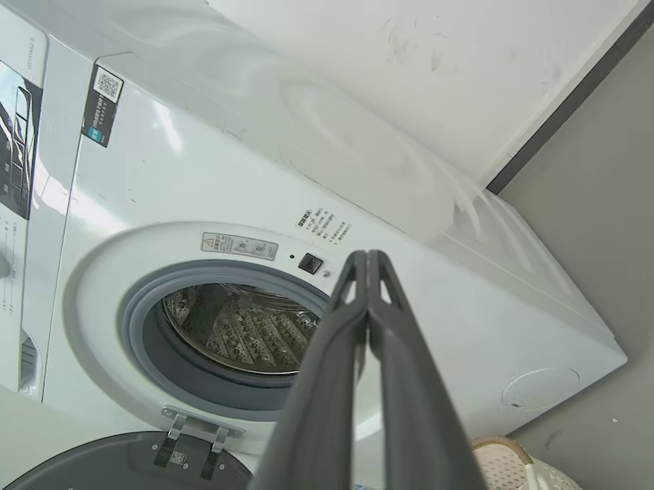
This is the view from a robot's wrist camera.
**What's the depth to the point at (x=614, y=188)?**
roughly 597 mm

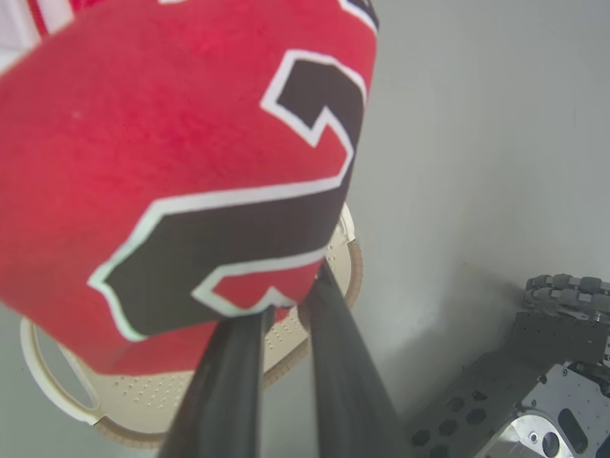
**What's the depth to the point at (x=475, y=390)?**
roughly 389 mm

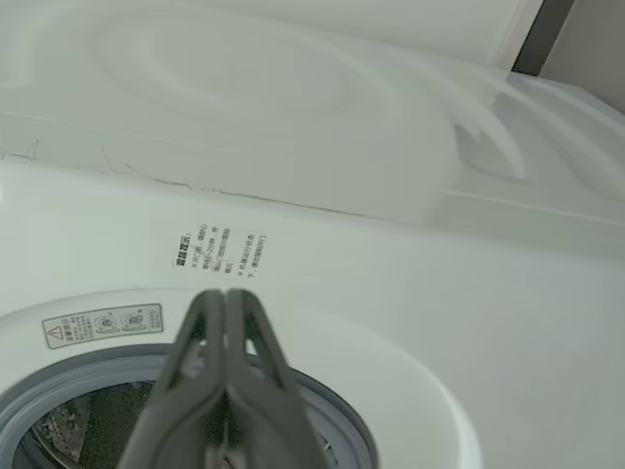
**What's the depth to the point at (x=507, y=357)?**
roughly 390 mm

